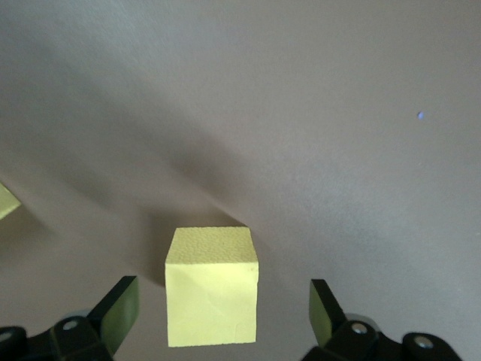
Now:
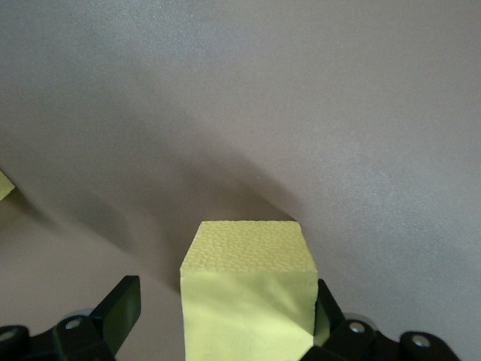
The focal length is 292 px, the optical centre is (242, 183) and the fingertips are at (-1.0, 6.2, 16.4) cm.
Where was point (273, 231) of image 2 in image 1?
[230, 234]
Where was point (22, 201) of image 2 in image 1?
[25, 215]
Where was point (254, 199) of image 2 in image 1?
[214, 208]
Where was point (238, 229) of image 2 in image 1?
[204, 234]
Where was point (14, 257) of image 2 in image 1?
[14, 263]
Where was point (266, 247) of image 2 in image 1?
[224, 246]
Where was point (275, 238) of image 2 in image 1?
[231, 240]
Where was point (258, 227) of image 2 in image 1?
[219, 232]
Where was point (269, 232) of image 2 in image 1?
[227, 235]
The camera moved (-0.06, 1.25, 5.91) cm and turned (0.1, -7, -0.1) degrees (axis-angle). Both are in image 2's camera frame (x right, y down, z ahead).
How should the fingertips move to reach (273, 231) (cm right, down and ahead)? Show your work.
In image 1: (230, 234)
Lens distortion: small
Corrected for the turn = (230, 234) rotated by (-0.1, 7, 0.1) degrees = (266, 235)
Parallax in x = 266 - 273 = -7 px, too small to triangulate
Depth: about 16.4 cm
Right of the camera = (x - centre x) * depth / focal length = (273 - 242) * 16.4 / 292 = 1.7 cm
Down from the camera = (y - centre y) * depth / focal length = (231 - 183) * 16.4 / 292 = 2.7 cm
From the fingertips = (right, down, depth) - fingertips = (1.7, 2.7, 16.4) - (-1.0, 6.2, 16.4) = (2.7, -3.5, 0.0) cm
Would the fingertips close on that exact spot? no
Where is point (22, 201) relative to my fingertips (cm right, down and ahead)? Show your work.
In image 1: (25, 215)
Lens distortion: small
Corrected for the turn = (25, 215) rotated by (-0.1, 7, 0.1) degrees = (76, 213)
Parallax in x = 76 - 22 = 54 px
Pixels from centre = 76 - 242 = -166 px
Depth = (focal length * move right - pixels from centre * move ahead) / parallax = (292 * (-0.06) - (-166) * 5.91) / 54 = (-17.52 - (-981.06)) / 54 = 963.54 / 54 = 17.8 cm
Right of the camera = (x - centre x) * depth / focal length = (22 - 242) * 17.8 / 292 = -13.4 cm
Down from the camera = (y - centre y) * depth / focal length = (201 - 183) * 17.8 / 292 = 1.1 cm
From the fingertips = (right, down, depth) - fingertips = (-13.4, 1.1, 17.8) - (-1.0, 6.2, 16.4) = (-12.4, -5.1, 1.4) cm
Would the fingertips close on that exact spot? no
